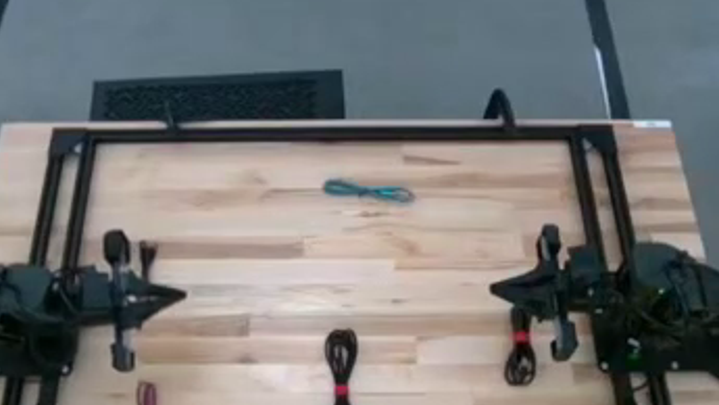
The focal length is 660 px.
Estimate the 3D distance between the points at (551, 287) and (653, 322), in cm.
15.1
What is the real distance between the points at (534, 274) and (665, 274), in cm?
15.8
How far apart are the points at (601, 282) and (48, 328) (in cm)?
69.5
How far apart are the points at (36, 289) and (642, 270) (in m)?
0.713
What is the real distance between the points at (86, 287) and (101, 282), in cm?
1.8
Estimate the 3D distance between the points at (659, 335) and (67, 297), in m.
0.788
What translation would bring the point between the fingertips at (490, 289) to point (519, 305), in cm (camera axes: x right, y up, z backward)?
3.8, -2.2, 0.4
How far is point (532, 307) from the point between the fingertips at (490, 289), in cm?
5.9
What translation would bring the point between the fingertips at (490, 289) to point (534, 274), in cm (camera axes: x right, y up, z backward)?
5.4, 2.0, 1.3
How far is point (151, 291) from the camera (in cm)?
88.2
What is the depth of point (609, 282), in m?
0.850
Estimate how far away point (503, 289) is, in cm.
87.6
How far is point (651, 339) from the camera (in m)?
0.906
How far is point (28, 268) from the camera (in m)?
0.791
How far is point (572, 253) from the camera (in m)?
0.821
